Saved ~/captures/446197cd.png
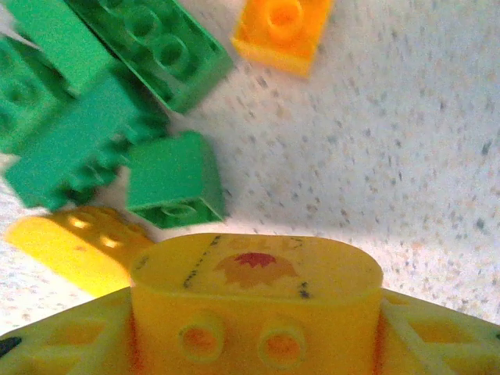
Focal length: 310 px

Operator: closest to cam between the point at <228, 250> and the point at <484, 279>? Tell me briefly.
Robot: The point at <228, 250>, I think.
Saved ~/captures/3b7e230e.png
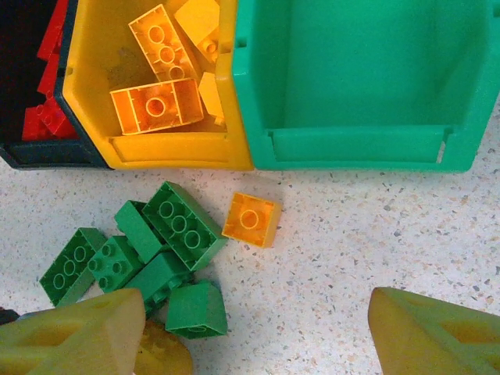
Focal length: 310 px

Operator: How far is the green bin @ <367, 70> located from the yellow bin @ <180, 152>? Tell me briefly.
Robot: Around 5.6 inches, point to point.
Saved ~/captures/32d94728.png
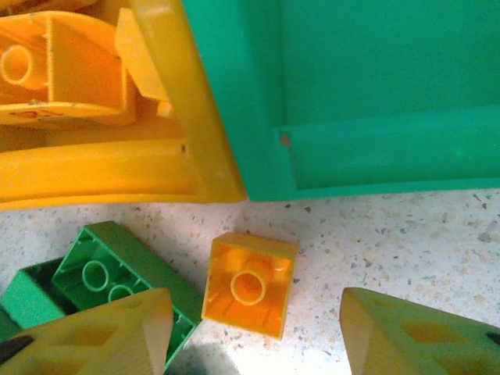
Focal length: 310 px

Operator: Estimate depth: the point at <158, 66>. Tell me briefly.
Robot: Looks like 2.6 inches.
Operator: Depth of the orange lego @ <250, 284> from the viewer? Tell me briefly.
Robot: About 4.6 inches from the camera.
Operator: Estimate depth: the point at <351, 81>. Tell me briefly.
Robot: Around 4.7 inches.
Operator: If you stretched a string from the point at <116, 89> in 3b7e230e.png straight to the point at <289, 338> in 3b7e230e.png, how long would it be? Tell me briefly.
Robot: Best guess: 8.7 inches.
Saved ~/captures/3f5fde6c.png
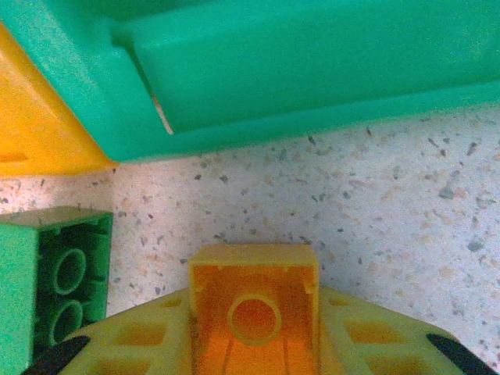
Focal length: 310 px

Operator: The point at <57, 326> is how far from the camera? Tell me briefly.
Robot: Close to 3.5 inches.
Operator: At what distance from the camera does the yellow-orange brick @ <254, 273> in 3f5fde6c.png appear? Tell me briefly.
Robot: Roughly 3.6 inches.
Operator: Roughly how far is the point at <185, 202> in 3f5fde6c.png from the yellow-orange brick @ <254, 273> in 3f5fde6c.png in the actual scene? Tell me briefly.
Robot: About 1.2 inches, straight-line.
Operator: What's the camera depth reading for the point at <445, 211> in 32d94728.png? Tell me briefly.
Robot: The depth is 4.6 inches.
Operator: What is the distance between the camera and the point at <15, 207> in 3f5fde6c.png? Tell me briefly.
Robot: The point at <15, 207> in 3f5fde6c.png sits about 4.2 inches away.
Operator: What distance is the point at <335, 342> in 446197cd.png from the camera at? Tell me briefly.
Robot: About 2.4 inches.
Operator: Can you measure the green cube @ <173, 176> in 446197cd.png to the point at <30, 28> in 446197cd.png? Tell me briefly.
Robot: I'd say 3.1 inches.
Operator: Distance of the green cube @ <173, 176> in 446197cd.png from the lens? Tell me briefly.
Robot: The green cube @ <173, 176> in 446197cd.png sits about 4.6 inches away.
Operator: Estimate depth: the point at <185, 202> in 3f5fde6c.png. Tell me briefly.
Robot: About 3.9 inches.
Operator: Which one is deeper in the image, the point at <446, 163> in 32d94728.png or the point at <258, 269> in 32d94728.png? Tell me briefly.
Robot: The point at <258, 269> in 32d94728.png is the more distant one.
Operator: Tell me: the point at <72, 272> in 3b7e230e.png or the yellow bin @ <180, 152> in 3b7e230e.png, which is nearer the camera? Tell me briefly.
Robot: Going with the yellow bin @ <180, 152> in 3b7e230e.png.
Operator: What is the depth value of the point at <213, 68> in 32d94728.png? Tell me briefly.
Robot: Its depth is about 2.5 inches.
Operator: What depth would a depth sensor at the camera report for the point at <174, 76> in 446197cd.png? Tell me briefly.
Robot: Its depth is about 4.8 inches.
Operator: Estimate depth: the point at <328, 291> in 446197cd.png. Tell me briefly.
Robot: I'd say 2.5 inches.
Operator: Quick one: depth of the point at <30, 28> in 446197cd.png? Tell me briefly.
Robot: Depth: 4.5 inches.
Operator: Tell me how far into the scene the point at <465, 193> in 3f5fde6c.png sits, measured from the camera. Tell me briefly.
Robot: It's about 3.5 inches away.
